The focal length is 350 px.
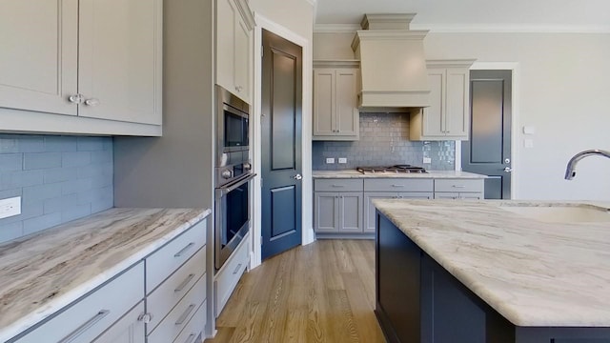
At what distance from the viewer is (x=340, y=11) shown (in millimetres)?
4645

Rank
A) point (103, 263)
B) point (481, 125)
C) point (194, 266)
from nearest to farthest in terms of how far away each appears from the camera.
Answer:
point (103, 263), point (194, 266), point (481, 125)

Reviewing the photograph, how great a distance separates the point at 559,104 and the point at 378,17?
304 cm

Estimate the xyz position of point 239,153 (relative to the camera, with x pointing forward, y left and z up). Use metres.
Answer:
(2.73, 0.51, 0.14)

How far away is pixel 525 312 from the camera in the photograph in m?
0.73

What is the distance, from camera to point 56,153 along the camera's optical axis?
5.44ft

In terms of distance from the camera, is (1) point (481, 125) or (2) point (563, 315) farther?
(1) point (481, 125)

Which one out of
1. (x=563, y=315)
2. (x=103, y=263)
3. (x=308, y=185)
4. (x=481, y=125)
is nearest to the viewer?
(x=563, y=315)

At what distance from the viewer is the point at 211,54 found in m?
2.07

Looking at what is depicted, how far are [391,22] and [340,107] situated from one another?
4.42 ft

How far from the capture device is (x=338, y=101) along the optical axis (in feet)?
15.8

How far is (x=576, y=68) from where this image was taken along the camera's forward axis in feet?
17.2

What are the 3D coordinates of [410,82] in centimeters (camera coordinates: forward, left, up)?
(461, -139, 117)

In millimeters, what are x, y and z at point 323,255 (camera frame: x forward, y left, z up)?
(3949, -210, -952)

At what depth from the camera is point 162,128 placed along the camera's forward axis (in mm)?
2098

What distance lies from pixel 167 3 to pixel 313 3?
8.33 ft

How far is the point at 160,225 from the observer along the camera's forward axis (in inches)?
66.1

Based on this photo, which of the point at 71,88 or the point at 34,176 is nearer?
the point at 71,88

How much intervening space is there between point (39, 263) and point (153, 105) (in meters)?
1.08

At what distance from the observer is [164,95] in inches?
82.2

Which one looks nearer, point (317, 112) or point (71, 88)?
point (71, 88)

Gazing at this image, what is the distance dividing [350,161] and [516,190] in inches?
98.8

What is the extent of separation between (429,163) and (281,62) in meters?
2.75
